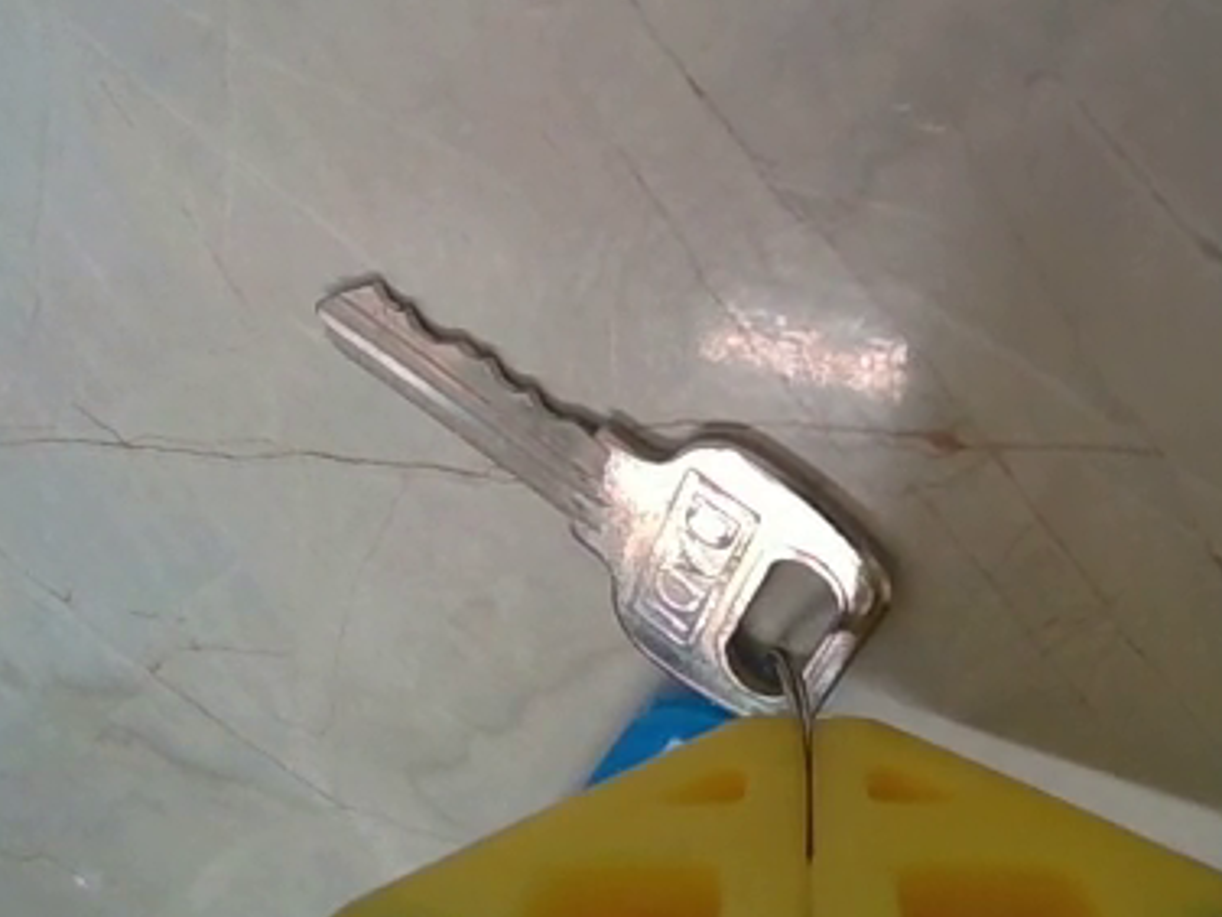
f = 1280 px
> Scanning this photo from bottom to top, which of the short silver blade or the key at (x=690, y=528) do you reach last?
The short silver blade
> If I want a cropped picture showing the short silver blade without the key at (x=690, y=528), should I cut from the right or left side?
Right
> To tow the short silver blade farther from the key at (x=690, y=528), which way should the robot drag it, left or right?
Left
